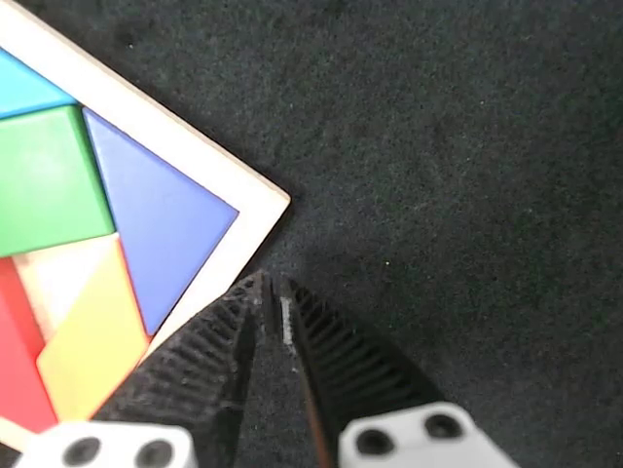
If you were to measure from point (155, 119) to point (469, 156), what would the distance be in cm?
8.8

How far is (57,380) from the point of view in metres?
0.136

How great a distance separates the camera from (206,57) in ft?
0.391

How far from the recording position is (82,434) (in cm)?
7.5

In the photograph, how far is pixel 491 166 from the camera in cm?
13.0

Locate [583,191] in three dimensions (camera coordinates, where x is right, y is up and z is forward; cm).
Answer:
(8.3, 1.1, 13.3)

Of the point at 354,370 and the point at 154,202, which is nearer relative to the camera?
the point at 354,370

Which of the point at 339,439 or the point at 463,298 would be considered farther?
the point at 463,298

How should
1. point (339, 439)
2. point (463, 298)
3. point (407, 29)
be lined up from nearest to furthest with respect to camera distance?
point (339, 439), point (407, 29), point (463, 298)

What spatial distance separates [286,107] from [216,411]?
0.080 meters

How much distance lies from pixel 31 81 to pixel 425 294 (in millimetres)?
125

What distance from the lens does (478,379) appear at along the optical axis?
15.0cm

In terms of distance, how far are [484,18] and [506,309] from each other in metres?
0.087

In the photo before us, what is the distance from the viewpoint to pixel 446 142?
0.128 meters

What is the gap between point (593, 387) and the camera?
6.00 inches

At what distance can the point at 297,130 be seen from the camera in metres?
0.125

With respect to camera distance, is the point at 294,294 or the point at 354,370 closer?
the point at 354,370

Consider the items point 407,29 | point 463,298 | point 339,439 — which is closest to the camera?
point 339,439

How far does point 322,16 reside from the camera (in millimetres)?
117

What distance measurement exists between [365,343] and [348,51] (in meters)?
0.076

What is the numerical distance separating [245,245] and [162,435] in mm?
60

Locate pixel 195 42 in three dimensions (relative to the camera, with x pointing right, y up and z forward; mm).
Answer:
(-29, 49, 118)

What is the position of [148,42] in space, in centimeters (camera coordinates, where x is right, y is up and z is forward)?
(-4.2, 4.9, 11.8)
